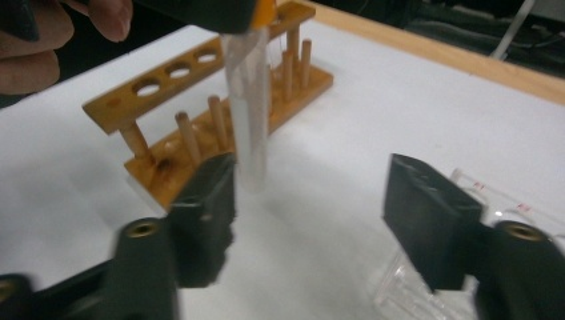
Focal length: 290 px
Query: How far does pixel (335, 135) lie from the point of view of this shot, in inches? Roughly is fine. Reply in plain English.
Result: The estimated depth of pixel (335, 135) from the camera is 12 inches.
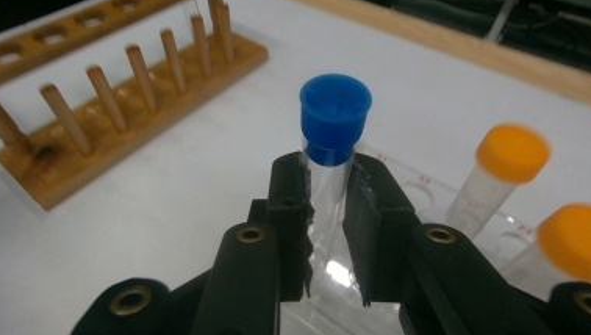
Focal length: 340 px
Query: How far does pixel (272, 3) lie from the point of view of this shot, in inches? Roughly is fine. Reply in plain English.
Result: The estimated depth of pixel (272, 3) from the camera is 17 inches.
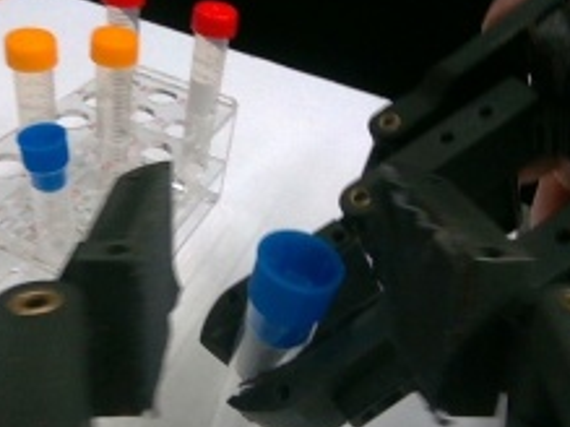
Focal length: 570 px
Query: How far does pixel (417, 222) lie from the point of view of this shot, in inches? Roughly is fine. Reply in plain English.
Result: The estimated depth of pixel (417, 222) from the camera is 3 inches.
